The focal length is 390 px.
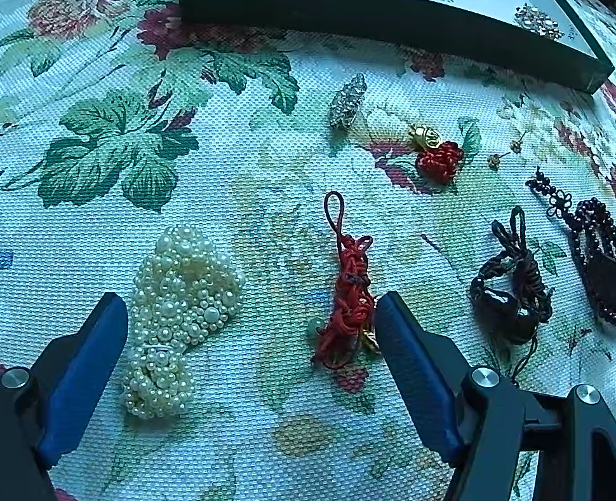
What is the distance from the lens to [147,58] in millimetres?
172

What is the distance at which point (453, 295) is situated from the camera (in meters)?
0.155

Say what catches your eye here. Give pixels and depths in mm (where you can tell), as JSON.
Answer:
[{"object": "silver brooch", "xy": [348, 99], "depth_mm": 172}, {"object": "red knotted cord", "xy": [345, 289]}]

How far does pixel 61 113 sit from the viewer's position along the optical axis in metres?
0.150

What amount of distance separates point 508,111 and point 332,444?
0.207m

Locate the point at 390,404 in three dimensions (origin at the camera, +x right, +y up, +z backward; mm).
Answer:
(31, -57, -134)

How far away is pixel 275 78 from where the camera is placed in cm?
18.1

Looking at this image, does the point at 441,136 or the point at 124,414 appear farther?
the point at 441,136

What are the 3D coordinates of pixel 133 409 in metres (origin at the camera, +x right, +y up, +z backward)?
(-0.053, -0.053, -0.109)

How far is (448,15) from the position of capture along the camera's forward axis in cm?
18.8

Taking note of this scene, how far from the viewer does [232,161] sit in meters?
0.158

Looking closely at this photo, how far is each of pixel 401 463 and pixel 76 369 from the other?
113 millimetres

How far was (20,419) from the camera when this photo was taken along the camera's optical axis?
54 mm

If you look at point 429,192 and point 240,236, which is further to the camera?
point 429,192

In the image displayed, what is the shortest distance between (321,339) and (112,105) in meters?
0.138

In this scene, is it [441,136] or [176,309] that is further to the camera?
[441,136]

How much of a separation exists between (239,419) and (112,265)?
0.236ft

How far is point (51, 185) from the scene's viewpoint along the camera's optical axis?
0.137 meters
